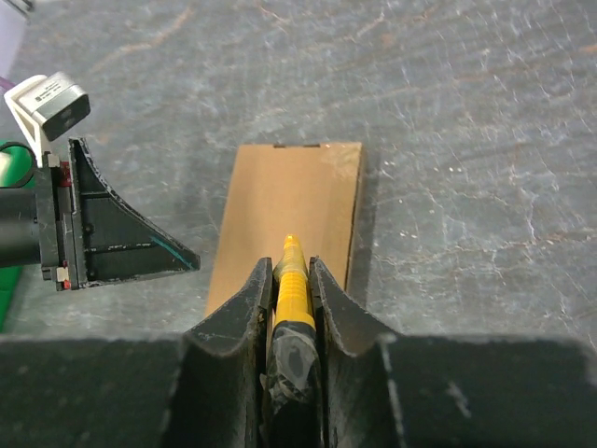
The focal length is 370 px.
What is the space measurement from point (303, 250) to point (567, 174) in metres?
0.24

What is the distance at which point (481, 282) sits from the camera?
0.31 m

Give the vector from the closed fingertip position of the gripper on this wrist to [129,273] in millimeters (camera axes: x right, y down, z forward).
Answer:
(-115, 16, 104)

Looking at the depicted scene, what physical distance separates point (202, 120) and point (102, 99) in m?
0.18

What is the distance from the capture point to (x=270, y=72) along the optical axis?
17.29 inches

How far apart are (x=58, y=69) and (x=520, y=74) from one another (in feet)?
2.10

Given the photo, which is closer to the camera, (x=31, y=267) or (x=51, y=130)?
(x=51, y=130)

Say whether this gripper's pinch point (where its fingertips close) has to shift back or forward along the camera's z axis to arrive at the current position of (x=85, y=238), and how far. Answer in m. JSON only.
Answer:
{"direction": "forward", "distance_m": 0.090}

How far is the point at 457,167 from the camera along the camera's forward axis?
341mm

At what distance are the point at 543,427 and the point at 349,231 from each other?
0.29m

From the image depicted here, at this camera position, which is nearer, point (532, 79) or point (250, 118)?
point (532, 79)

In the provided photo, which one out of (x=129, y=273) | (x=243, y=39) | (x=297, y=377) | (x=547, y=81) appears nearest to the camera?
(x=297, y=377)

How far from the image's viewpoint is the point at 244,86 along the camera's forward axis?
17.53 inches

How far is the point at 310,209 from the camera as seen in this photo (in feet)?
1.11

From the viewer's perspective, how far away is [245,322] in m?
0.09

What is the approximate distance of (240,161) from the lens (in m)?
0.38

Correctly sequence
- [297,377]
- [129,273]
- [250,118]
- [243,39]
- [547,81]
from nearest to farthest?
[297,377] → [129,273] → [547,81] → [250,118] → [243,39]

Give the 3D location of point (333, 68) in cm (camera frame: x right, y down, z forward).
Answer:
(4.2, -17.7, 41.4)

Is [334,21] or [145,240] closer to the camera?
[145,240]

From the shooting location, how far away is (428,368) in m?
0.03

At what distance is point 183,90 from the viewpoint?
0.47 m

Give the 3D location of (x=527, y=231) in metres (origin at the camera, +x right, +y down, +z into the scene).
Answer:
(0.197, 0.006, 0.309)

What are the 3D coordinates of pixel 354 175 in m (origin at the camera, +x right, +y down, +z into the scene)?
(0.053, -0.044, 0.334)

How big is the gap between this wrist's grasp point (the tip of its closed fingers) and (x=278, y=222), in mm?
196

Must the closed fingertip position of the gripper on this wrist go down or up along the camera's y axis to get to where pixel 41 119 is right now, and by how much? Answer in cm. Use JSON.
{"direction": "up", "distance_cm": 9.3}

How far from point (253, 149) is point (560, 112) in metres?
0.29

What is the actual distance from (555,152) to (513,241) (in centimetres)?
9.0
